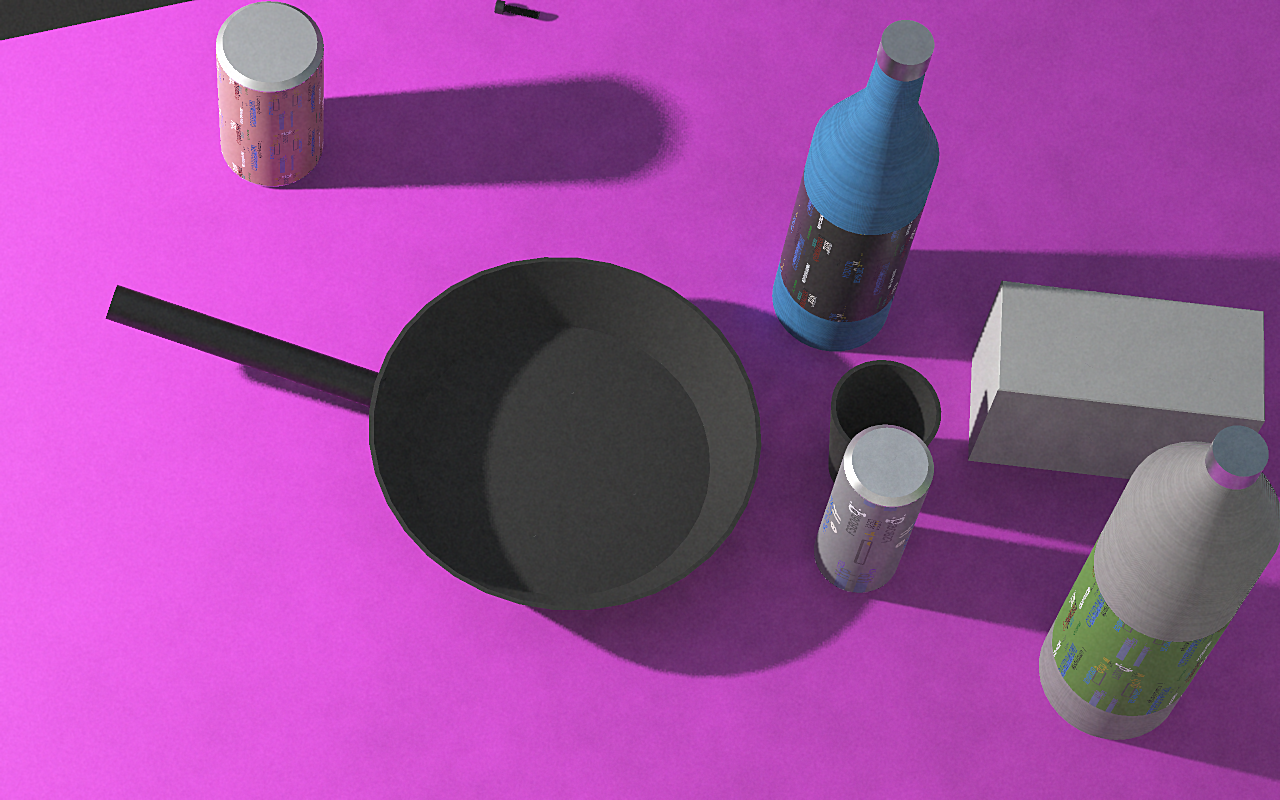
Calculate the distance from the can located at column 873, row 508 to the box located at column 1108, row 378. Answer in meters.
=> about 0.18 m
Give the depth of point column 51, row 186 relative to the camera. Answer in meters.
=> about 2.04 m
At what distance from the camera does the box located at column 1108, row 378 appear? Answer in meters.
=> about 1.93 m
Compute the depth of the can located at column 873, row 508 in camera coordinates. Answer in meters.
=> about 1.85 m
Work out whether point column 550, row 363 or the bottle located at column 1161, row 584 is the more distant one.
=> point column 550, row 363
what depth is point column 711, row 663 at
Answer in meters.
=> about 1.93 m
